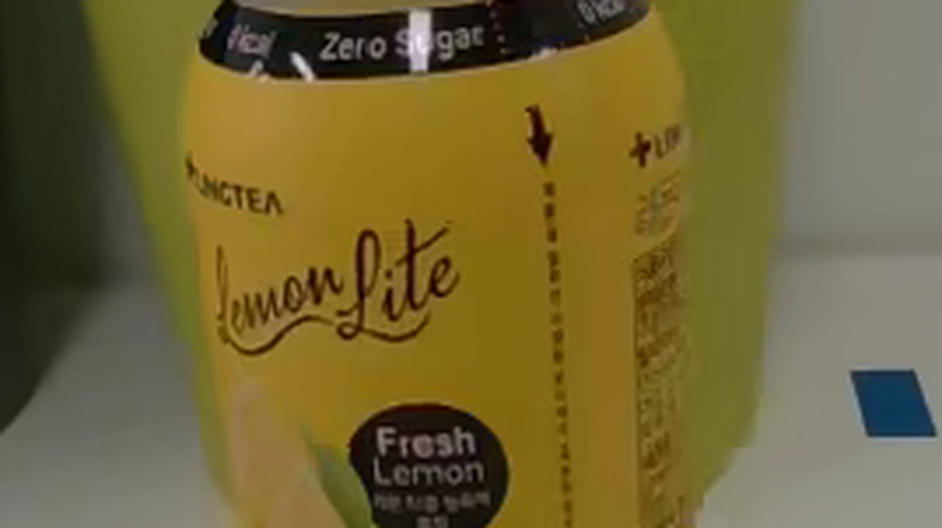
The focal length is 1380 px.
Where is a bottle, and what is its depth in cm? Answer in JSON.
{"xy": [435, 197], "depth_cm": 14.4}
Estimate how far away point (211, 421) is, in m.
0.37
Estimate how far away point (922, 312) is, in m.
0.43
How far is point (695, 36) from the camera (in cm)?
29.2
